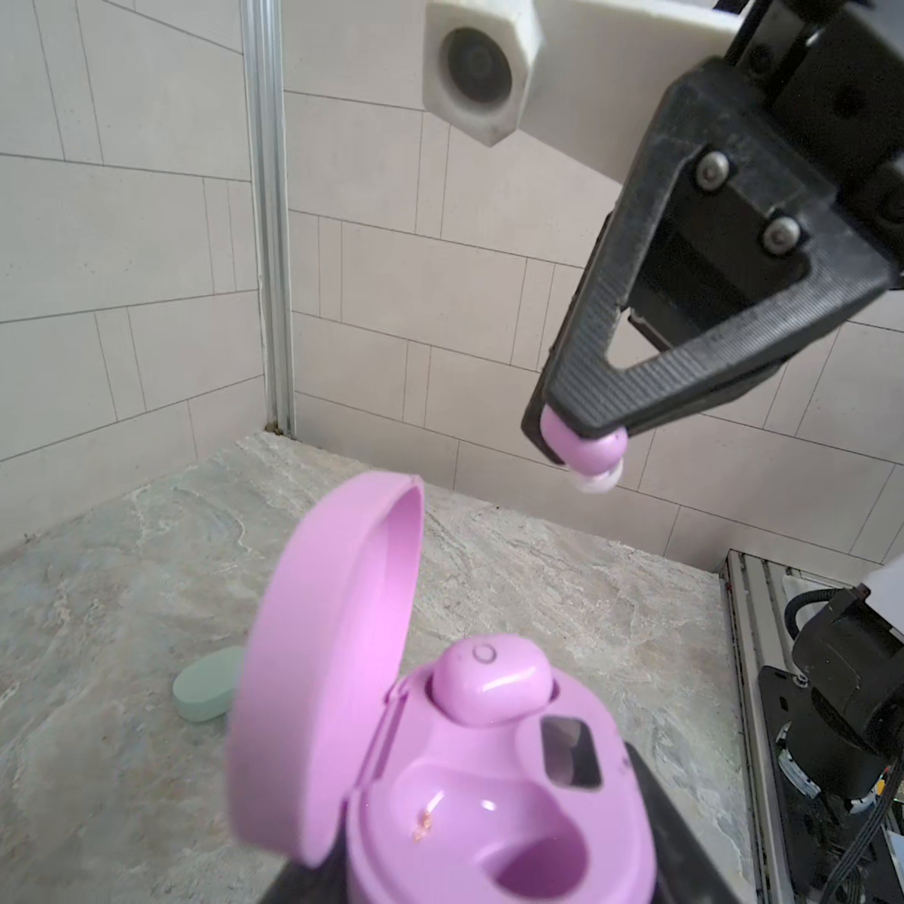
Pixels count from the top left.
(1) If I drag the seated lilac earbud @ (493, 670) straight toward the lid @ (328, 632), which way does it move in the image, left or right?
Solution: left
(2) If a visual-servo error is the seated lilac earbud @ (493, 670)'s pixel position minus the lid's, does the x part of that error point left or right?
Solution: right
